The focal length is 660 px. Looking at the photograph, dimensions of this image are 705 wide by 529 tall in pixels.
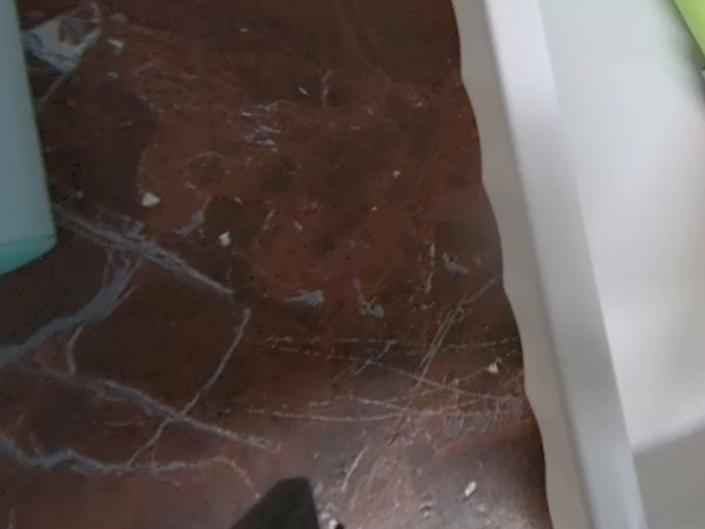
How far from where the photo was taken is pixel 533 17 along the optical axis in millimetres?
86

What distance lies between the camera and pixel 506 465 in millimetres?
167

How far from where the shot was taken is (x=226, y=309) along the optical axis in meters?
0.157

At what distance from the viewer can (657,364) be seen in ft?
0.551

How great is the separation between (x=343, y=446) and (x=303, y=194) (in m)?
0.052

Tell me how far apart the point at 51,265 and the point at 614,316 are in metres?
0.121

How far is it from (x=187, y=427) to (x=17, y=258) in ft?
0.146

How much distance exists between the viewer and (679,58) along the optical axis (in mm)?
163

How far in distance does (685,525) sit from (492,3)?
0.142 m

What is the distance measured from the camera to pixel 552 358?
0.301ft

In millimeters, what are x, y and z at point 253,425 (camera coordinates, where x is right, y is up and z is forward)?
(-17, -30, 159)

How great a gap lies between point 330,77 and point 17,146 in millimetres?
56

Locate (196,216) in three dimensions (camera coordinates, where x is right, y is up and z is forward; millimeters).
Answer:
(-29, 10, 154)

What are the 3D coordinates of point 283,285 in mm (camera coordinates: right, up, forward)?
(-13, -3, 157)

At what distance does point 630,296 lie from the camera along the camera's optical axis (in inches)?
6.52

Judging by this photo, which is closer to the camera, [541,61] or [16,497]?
[541,61]

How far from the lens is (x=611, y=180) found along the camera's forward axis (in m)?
0.163

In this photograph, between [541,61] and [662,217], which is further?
[662,217]

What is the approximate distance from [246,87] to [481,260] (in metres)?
0.064

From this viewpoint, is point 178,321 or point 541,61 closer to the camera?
point 541,61

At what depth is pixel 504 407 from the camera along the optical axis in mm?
166
